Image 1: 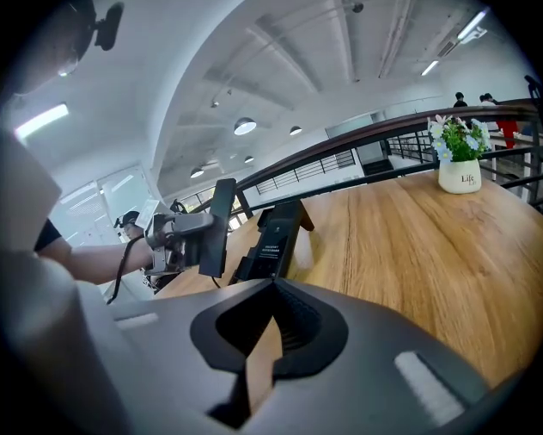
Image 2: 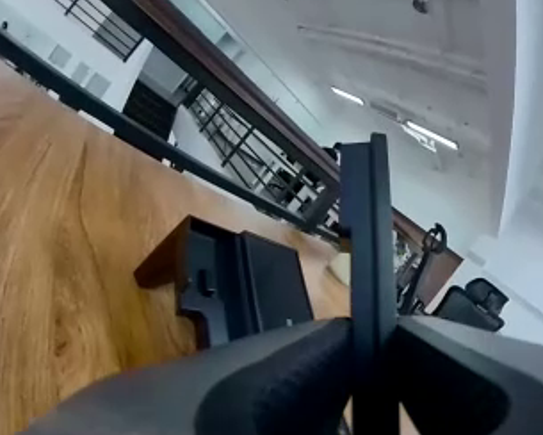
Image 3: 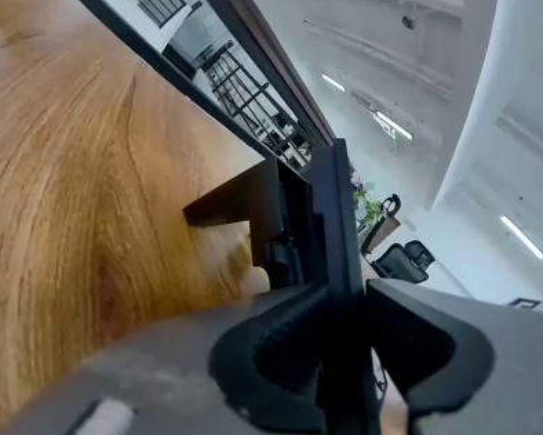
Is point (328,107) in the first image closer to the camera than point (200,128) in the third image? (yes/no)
no
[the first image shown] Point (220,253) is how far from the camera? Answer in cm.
22 cm
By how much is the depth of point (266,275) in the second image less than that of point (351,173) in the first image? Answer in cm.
439 cm
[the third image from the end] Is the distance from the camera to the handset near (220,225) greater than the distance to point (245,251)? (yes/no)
no
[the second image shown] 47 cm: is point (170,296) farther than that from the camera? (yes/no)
no
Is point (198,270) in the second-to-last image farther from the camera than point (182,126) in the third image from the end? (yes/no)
no
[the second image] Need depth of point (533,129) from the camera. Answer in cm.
162 cm
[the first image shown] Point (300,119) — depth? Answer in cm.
455 cm
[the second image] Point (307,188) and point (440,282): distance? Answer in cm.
303 cm
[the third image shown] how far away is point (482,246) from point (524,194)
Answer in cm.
154 cm
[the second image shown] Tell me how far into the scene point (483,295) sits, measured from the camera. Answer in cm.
143 cm
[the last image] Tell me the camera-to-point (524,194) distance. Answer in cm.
188 cm
